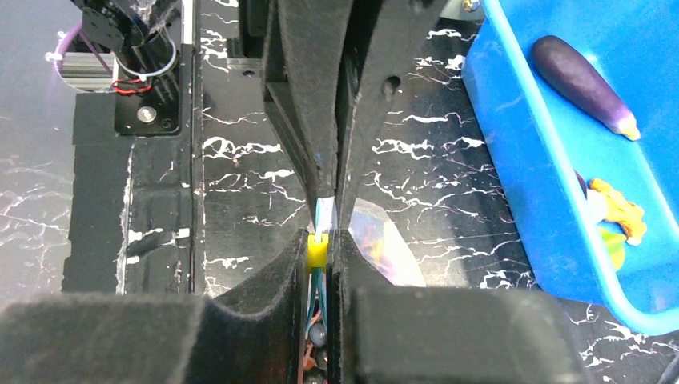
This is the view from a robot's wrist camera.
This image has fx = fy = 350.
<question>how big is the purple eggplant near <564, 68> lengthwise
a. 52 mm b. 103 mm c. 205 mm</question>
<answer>c. 205 mm</answer>
